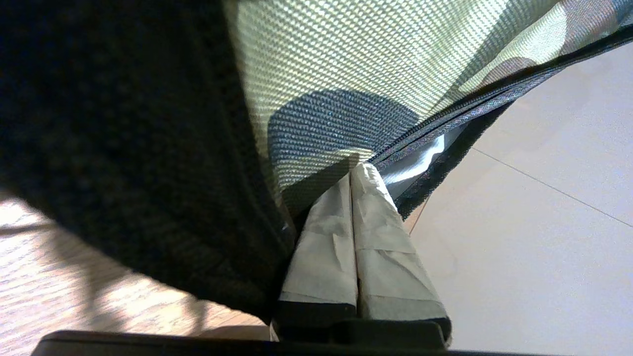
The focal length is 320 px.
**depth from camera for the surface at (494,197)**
71.4 cm

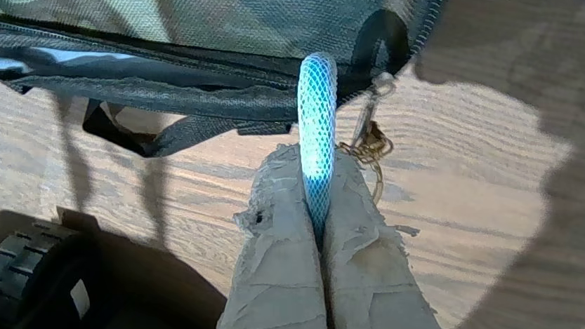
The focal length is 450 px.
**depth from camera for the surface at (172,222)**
47.8 cm

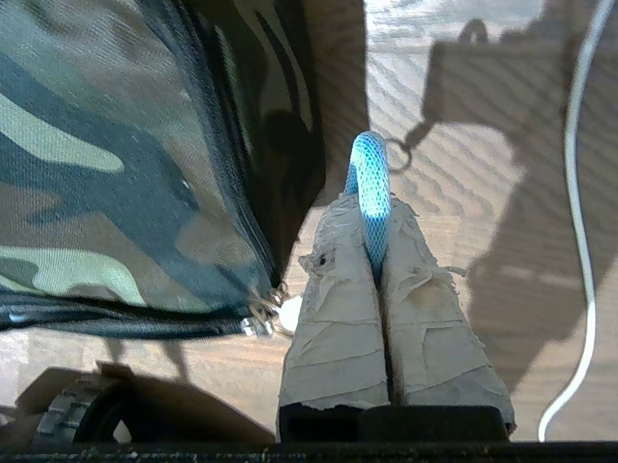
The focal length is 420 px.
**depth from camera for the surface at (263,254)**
21.1 cm

